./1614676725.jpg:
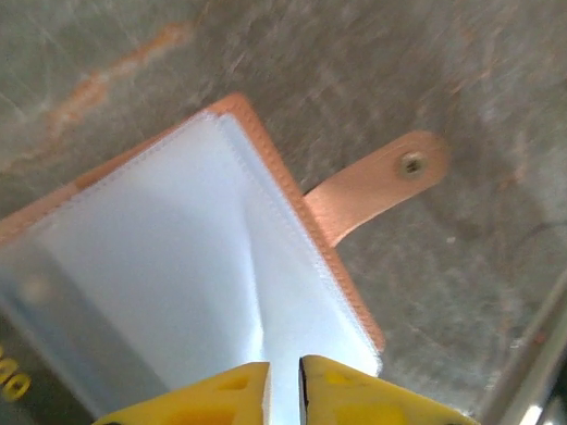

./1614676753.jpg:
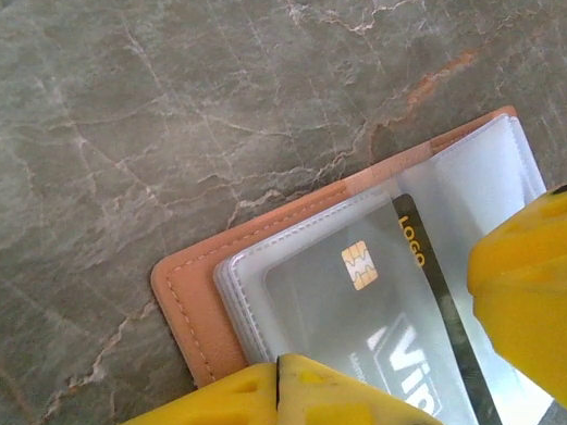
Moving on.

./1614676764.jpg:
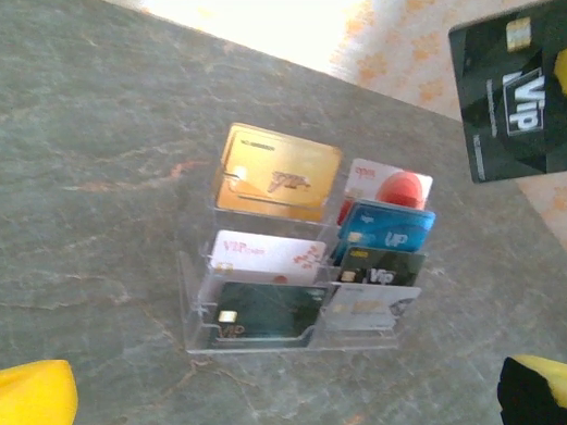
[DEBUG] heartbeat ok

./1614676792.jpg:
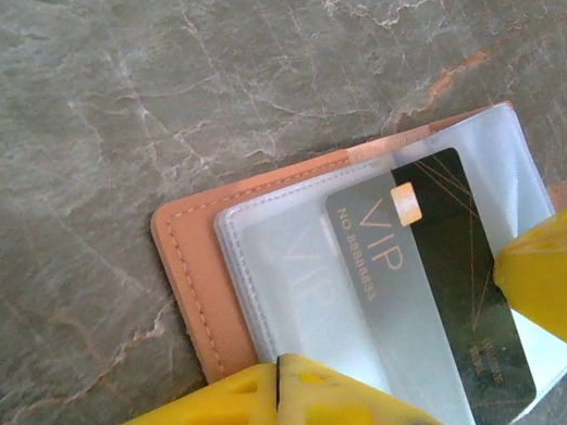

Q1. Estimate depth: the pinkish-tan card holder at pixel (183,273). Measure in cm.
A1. 9.2 centimeters

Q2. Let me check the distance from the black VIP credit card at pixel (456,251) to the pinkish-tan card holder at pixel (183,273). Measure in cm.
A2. 8.2 centimeters

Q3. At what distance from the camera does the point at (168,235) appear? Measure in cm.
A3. 9.2 centimeters

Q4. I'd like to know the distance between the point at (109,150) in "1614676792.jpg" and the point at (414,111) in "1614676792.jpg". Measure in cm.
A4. 10.4 centimeters

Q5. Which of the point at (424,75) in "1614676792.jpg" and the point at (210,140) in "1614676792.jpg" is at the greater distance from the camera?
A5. The point at (424,75) in "1614676792.jpg"

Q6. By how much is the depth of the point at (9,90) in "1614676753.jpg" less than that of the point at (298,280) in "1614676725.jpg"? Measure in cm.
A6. 5.3 centimeters

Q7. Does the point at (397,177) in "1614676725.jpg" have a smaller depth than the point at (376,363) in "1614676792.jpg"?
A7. Nope

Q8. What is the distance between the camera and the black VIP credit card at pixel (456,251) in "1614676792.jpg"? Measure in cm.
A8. 12.8 centimeters

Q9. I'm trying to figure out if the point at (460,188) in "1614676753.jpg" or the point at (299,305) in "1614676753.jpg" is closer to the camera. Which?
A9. The point at (299,305) in "1614676753.jpg"

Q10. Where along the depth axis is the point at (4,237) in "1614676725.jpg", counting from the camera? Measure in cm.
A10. 9.3 centimeters

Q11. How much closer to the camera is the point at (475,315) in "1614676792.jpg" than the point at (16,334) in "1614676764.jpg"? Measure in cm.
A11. 11.9 centimeters

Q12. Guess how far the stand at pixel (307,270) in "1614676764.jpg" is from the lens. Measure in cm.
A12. 31.9 centimeters

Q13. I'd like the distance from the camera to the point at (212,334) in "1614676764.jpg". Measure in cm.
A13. 29.0 centimeters

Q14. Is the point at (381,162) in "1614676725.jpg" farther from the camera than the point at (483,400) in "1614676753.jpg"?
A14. Yep

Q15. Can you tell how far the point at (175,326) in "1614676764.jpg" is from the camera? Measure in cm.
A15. 29.8 centimeters

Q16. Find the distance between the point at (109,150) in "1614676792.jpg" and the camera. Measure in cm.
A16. 9.0 centimeters

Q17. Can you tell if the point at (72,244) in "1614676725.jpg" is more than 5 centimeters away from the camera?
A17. Yep

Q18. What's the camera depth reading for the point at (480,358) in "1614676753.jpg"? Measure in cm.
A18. 12.7 centimeters

